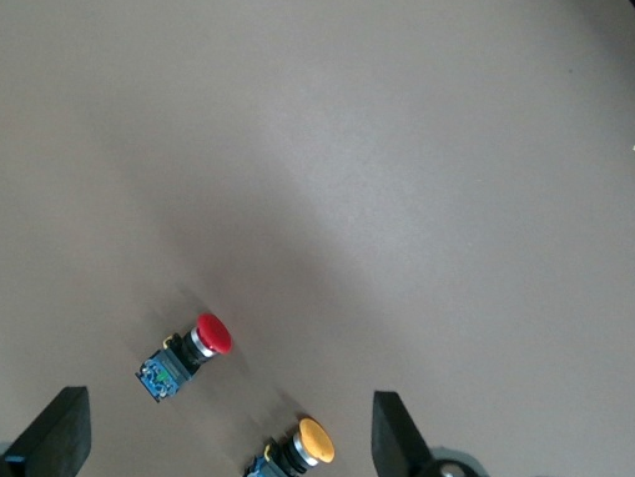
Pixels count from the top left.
To put the yellow-capped button seen at <316, 440> on the opposite side of the red-capped button seen at <212, 331> in the camera's view, should it be moved right or left? left
If the photo were cut vertically halfway between the yellow-capped button seen at <316, 440> and the red-capped button seen at <212, 331>, would the yellow-capped button seen at <316, 440> be on the right or left piece? right
